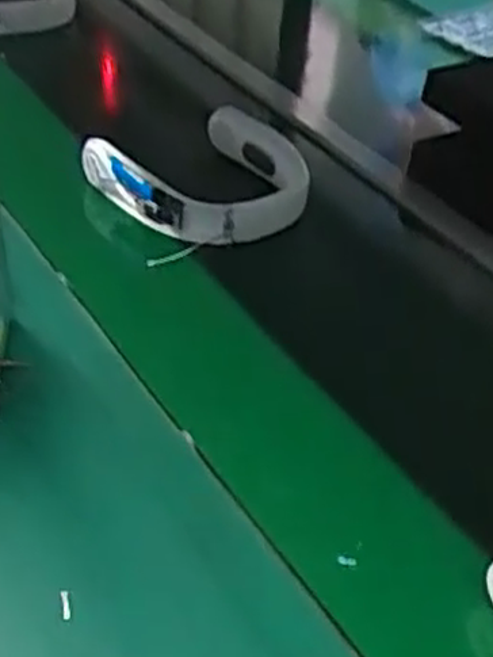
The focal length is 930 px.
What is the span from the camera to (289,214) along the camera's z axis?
0.997m

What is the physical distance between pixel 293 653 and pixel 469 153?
0.791 m

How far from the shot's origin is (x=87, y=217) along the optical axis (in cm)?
107.7

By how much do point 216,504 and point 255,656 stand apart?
12.5 centimetres

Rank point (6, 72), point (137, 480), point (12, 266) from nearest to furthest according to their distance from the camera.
point (137, 480) < point (12, 266) < point (6, 72)

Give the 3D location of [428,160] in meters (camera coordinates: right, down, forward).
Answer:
(0.229, -0.207, 1.205)

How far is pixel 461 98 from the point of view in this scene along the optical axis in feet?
3.852

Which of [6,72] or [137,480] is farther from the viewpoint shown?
[6,72]

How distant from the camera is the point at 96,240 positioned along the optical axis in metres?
1.071

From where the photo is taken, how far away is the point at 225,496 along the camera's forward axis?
664mm

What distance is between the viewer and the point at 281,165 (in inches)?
41.69

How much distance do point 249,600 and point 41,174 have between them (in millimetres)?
692

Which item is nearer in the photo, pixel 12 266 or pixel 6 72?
pixel 12 266

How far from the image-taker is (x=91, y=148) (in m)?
1.017

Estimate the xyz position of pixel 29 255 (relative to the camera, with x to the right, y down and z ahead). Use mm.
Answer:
(-201, -66, 881)

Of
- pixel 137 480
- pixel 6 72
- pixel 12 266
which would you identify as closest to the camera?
pixel 137 480

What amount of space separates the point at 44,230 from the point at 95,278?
0.352 feet

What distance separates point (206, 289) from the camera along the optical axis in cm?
100.5

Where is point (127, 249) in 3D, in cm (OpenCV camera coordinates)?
(-13.1, -8.4, 105.0)

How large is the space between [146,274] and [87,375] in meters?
0.293

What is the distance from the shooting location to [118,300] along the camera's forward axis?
3.520 ft

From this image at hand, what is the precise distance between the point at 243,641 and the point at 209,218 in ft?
1.660
